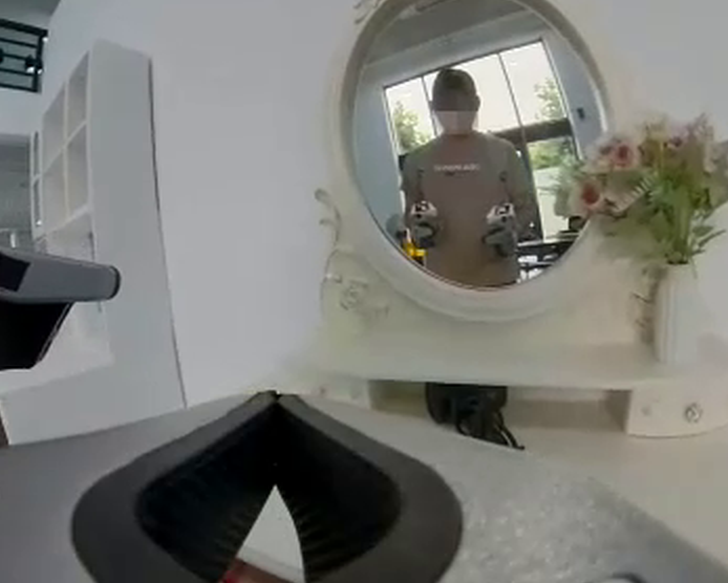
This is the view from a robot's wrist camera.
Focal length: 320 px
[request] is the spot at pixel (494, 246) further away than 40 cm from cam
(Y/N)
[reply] Y
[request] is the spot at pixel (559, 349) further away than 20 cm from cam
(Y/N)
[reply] Y
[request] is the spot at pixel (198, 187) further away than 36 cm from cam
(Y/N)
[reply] Y
